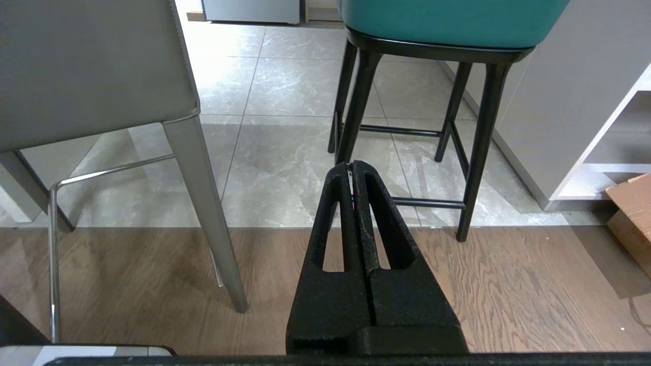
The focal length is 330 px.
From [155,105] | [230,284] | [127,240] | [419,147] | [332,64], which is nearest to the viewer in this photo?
[155,105]

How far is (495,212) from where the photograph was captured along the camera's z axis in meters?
1.028

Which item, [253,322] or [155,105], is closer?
[155,105]

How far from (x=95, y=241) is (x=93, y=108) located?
688 millimetres

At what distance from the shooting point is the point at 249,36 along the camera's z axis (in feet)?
6.426

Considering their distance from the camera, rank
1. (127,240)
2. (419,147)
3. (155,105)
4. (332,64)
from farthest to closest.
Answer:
(332,64) > (419,147) > (127,240) > (155,105)

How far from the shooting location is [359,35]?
1.936 ft

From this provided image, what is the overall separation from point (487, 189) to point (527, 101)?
303mm

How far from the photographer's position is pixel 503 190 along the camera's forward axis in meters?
1.102

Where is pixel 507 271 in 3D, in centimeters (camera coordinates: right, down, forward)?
(48.4, 23.0, 87.7)

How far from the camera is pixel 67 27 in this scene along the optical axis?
0.293 meters

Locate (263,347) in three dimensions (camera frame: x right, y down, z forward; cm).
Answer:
(-13.8, 35.1, 71.0)

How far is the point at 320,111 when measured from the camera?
140.2cm

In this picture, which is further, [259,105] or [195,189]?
[259,105]

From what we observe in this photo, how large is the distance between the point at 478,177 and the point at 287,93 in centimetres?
97.1

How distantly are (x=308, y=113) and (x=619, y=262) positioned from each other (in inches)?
45.06

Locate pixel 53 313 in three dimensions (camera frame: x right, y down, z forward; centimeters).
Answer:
(-54.6, 25.5, 65.2)

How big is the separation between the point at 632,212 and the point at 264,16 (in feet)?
6.800

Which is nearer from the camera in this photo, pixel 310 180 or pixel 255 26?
pixel 310 180

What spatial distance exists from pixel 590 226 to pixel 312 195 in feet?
2.843

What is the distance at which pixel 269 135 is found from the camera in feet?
4.119

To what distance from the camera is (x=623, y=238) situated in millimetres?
955

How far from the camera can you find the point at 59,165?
39.57 inches
